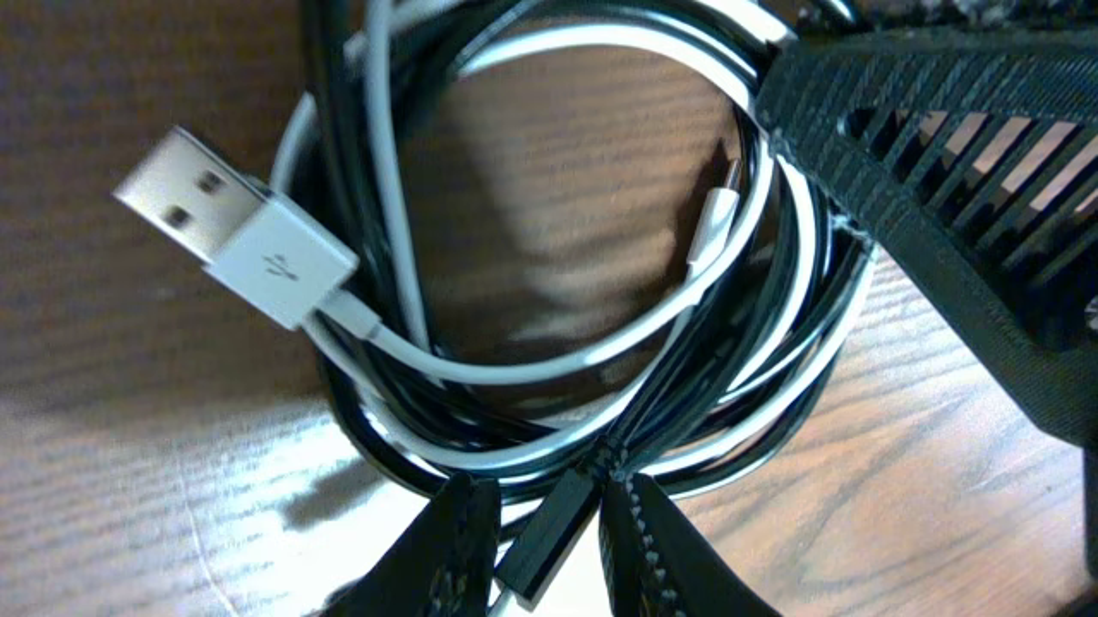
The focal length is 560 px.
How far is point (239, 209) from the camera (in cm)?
7.0
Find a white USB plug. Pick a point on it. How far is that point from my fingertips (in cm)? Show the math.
Where the fingertips would meet: pixel (547, 506), depth ≈ 9.5 cm
White USB plug: pixel (277, 257), depth ≈ 7.3 cm
Ahead = object depth - fingertip depth = 7.3 - 9.5 = -2.2 cm
Right of the fingertips ≈ -3.5 cm
Down from the fingertips ≈ -4.0 cm
Distance = √(ahead² + right² + down²) = √((-2.2)² + (-3.5)² + (-4.0)²) = 5.8 cm
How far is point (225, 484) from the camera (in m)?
0.101
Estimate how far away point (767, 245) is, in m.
0.127
